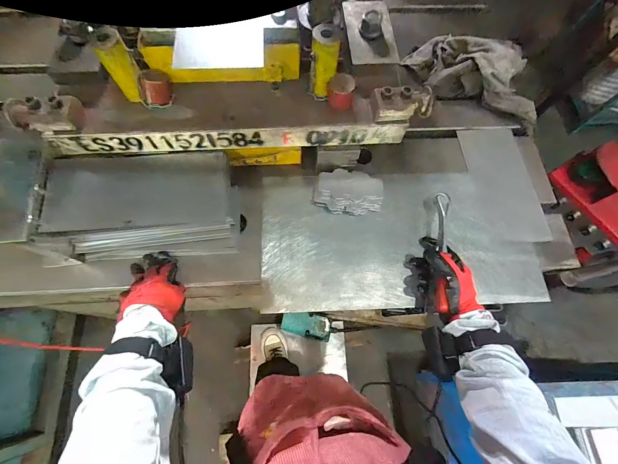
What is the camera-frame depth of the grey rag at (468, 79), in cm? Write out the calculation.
Opposite edges: (400, 62), (537, 117)
Physical size across the line of sight: about 31.7 cm
Size in the image = sqrt((537 - 400)^2 + (117 - 62)^2) = 148 px
Focal length: about 300 px
Distance = focal length * physical size / size in the image = 300 * 31.7 / 148 = 64.3 cm
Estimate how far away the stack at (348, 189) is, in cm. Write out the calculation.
Opposite edges: (313, 188), (383, 197)
Physical size across the line of sight: about 13.0 cm
Size in the image = sqrt((383 - 313)^2 + (197 - 188)^2) = 71 px
Distance = focal length * physical size / size in the image = 300 * 13.0 / 71 = 54.9 cm
